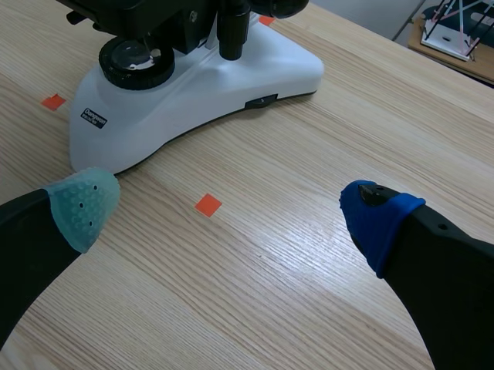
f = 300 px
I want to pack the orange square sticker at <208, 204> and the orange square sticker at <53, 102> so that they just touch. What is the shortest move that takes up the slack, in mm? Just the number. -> 194
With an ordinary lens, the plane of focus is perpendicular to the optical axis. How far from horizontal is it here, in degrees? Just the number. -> 28
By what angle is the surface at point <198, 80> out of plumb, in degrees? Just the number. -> 48
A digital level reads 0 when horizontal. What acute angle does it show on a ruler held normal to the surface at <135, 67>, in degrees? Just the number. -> 87
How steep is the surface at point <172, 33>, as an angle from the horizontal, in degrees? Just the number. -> 74
